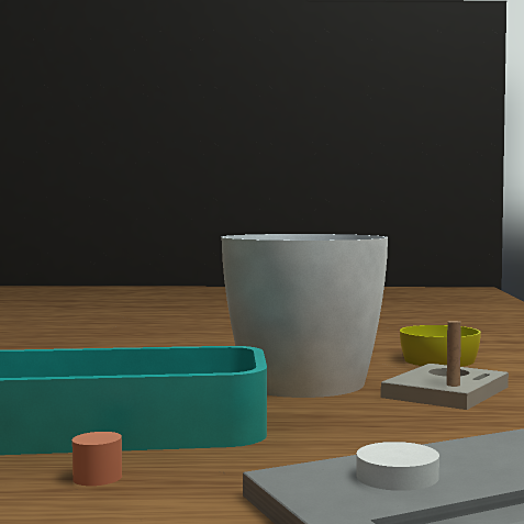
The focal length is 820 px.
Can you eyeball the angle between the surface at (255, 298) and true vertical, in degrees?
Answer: 7°
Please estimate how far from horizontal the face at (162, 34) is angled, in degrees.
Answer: 90°
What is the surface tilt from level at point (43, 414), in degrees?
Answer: 90°
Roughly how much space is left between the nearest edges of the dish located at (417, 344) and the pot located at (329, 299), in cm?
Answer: 6.0 centimeters
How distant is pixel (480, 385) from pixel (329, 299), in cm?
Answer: 12.0 centimeters
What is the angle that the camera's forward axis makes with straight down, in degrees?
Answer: 86°
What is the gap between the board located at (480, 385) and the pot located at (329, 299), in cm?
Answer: 2.2 centimeters
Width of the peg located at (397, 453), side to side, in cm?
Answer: 3.8 centimeters
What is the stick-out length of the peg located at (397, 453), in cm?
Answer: 1.1 centimeters
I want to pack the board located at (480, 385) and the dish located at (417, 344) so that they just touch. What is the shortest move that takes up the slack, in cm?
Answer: 3.8 centimeters
